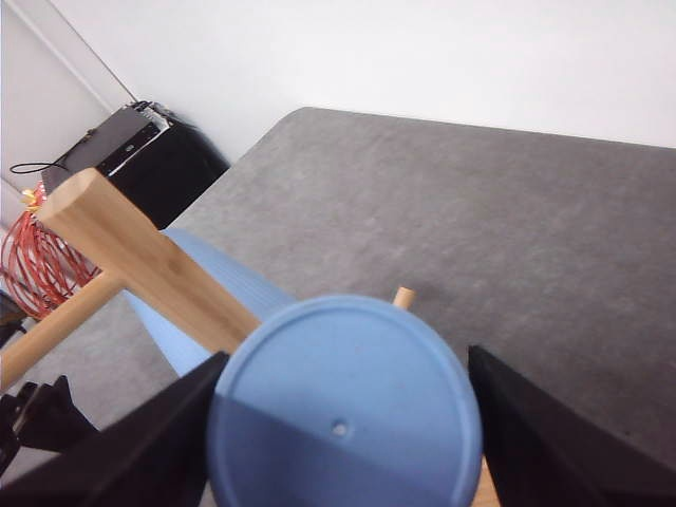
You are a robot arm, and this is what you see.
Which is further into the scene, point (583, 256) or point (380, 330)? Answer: point (583, 256)
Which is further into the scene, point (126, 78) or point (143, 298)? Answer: point (126, 78)
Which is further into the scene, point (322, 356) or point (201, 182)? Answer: point (201, 182)
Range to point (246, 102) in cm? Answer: ~118.5 centimetres
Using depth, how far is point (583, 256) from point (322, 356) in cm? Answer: ~40.8 centimetres
